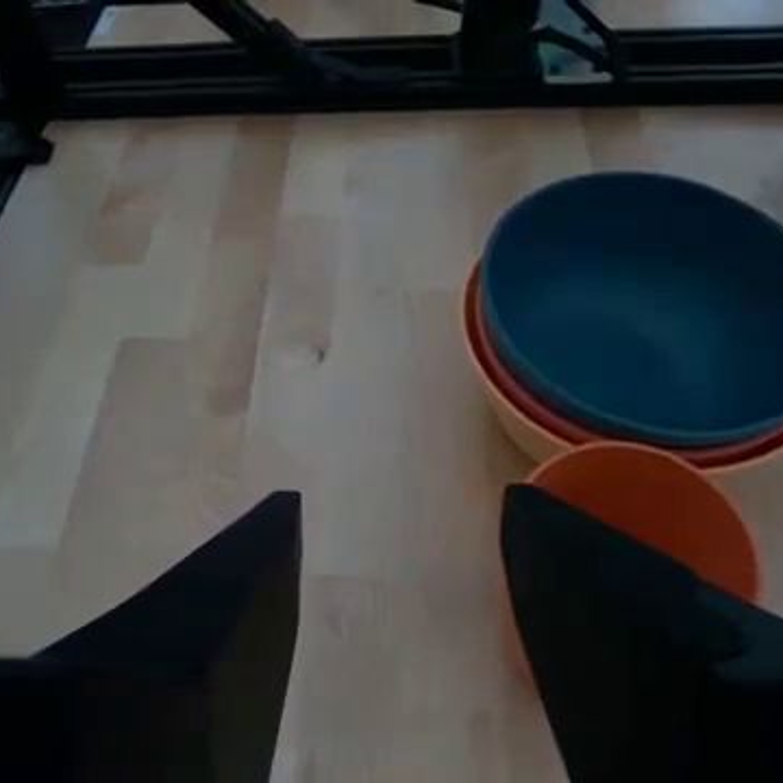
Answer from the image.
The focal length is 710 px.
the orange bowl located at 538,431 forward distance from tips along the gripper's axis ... 16.9 cm
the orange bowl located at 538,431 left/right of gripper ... Right
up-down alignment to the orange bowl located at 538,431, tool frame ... Down by 6.0 cm
